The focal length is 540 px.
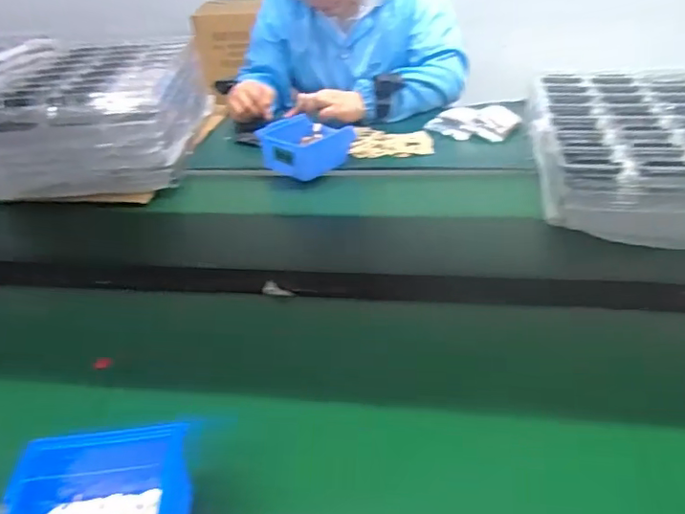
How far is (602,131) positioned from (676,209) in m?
0.18

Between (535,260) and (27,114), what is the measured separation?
810 mm

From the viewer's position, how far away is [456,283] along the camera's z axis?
787 mm

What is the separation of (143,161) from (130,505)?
0.62 m

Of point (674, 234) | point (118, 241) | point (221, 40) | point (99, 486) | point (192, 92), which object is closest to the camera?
point (99, 486)

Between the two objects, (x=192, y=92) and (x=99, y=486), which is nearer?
(x=99, y=486)

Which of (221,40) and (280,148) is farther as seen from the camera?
(221,40)

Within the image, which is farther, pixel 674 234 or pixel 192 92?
pixel 192 92

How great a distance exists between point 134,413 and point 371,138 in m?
0.63

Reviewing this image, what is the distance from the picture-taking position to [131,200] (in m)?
0.90

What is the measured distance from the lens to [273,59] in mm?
1342

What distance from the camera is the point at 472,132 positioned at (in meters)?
1.00

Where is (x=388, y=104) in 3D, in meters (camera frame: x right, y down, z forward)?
(0.093, -0.305, 1.099)

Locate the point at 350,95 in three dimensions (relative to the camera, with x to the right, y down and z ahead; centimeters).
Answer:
(1.6, -31.8, 107.6)

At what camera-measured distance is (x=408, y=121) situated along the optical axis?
1170mm

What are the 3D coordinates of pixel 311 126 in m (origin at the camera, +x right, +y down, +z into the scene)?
(-0.056, -0.234, 0.985)

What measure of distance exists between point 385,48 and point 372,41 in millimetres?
32

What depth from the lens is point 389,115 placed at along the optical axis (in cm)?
111.1

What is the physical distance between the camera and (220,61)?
208.7cm

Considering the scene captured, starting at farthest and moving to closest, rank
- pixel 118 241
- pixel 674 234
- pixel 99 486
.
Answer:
pixel 118 241 → pixel 674 234 → pixel 99 486

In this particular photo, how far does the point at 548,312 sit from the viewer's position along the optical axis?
29.56 inches

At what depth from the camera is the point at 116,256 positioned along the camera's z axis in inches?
32.09

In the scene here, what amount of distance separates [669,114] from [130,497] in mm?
904
